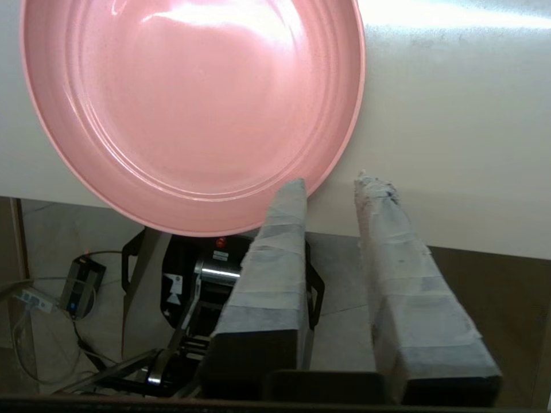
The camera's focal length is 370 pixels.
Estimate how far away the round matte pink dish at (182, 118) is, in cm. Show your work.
Physical size ≈ 18.8 cm
Endpoints: (39, 118), (356, 118)
Apparent size = 356 - 39 = 317 px
Distance from the camera = focal length * physical size / apparent size = 370 * 18.8 / 317 = 21.9 cm
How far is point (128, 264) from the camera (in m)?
1.124
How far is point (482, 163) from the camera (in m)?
0.228
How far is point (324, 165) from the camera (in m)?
0.215
